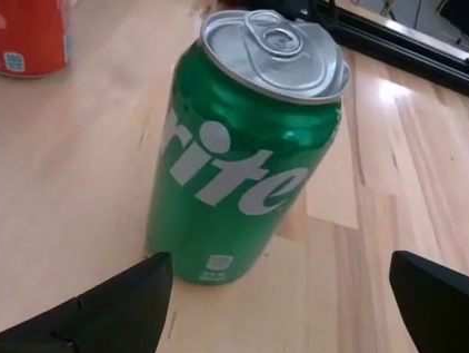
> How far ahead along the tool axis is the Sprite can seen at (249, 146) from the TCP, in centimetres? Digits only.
1.9
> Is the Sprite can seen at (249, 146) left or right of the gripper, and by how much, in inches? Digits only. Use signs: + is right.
-0.5
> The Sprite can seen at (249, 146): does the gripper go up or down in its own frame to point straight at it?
up
